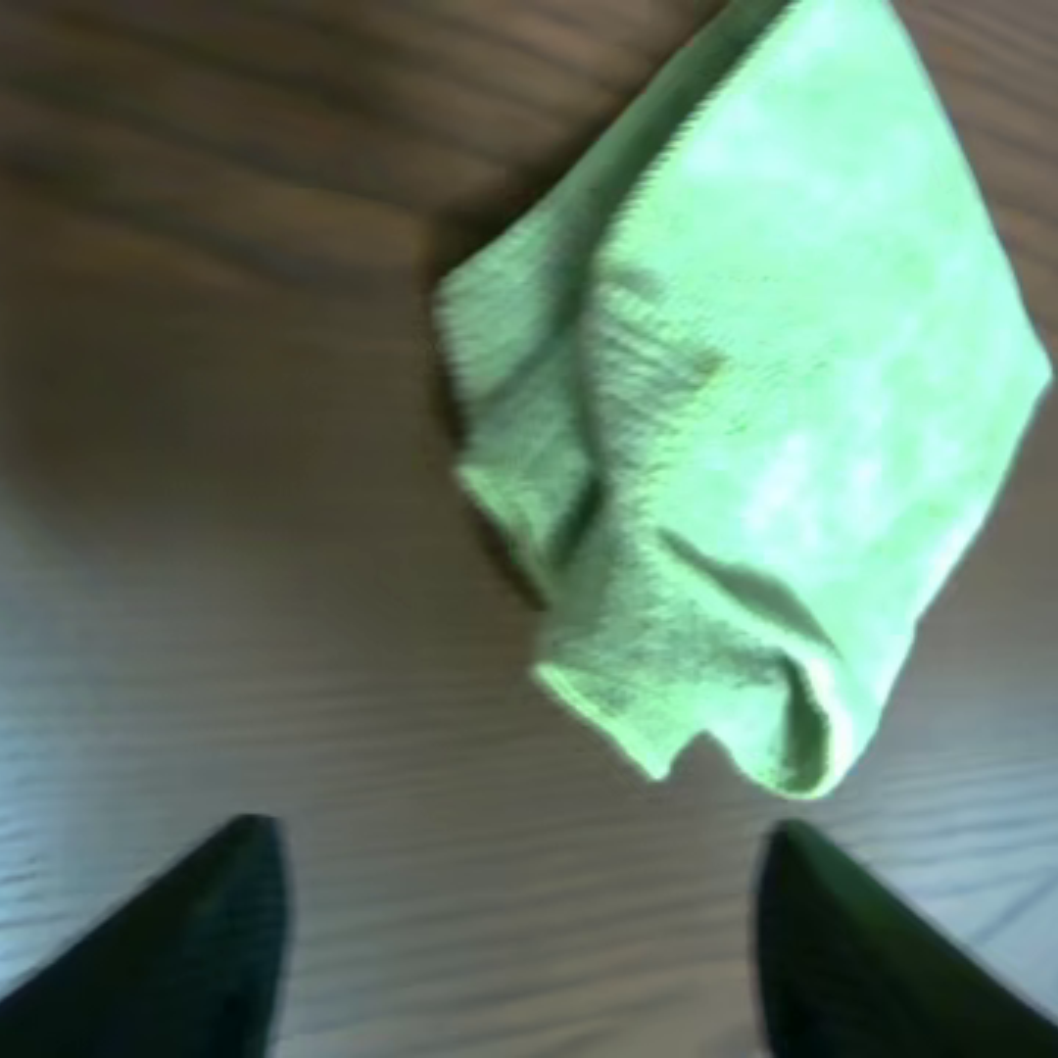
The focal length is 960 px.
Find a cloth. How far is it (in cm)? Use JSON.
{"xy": [750, 362], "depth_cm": 18.9}
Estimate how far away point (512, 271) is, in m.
0.195
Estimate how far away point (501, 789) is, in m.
0.221
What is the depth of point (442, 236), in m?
0.198
